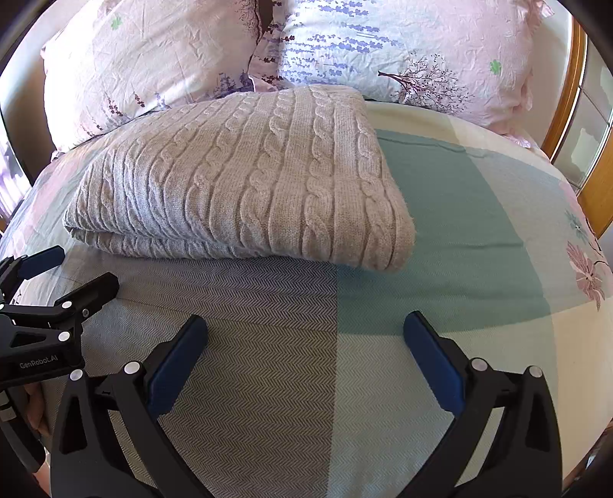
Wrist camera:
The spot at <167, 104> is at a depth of 273 millimeters.
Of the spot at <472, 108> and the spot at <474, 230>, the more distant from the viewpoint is the spot at <472, 108>.
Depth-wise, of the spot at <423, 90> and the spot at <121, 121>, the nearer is the spot at <423, 90>.
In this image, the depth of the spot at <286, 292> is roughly 122 millimeters.
